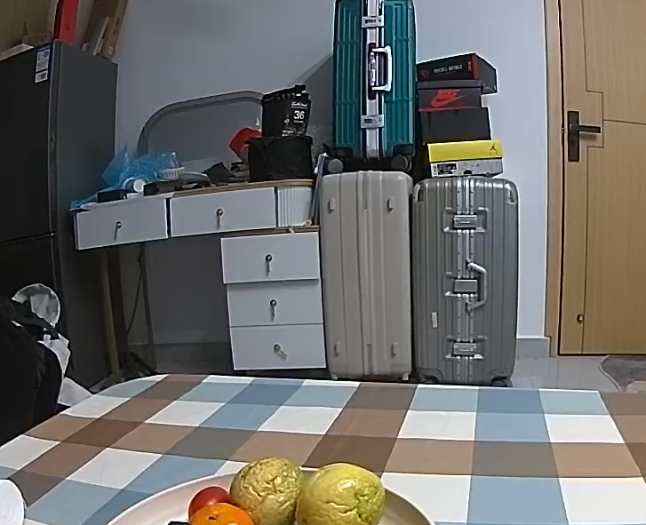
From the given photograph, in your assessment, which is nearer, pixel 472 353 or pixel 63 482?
pixel 63 482

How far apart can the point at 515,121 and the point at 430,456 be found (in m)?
2.048

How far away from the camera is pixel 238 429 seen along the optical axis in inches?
19.38

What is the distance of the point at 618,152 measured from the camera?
6.860 feet

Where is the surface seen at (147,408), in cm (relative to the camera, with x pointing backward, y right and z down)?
(-56.8, -19.8, 14.9)

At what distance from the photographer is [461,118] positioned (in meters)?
1.869

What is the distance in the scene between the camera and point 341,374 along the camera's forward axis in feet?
6.210

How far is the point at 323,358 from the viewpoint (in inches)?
74.94

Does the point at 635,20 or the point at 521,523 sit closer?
the point at 521,523

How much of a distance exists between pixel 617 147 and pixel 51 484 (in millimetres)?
2351

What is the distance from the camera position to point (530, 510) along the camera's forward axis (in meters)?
0.308

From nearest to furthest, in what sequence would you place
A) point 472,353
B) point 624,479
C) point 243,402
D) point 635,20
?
1. point 624,479
2. point 243,402
3. point 472,353
4. point 635,20

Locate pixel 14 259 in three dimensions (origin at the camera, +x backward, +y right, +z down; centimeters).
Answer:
(-206.6, -131.7, -8.3)

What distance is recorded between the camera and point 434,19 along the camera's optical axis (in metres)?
2.193

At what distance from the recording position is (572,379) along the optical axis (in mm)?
1892

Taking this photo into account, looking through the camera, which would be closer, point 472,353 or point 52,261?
point 472,353

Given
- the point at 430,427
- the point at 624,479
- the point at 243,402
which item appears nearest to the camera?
the point at 624,479

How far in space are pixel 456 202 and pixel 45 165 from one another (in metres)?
1.590

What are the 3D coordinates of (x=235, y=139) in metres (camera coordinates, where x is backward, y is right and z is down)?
(-2.183, -0.364, -0.508)

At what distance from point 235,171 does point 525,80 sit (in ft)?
4.107

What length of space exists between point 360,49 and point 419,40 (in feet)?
1.763

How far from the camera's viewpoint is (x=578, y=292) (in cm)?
219.1

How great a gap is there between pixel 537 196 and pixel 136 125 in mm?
1859
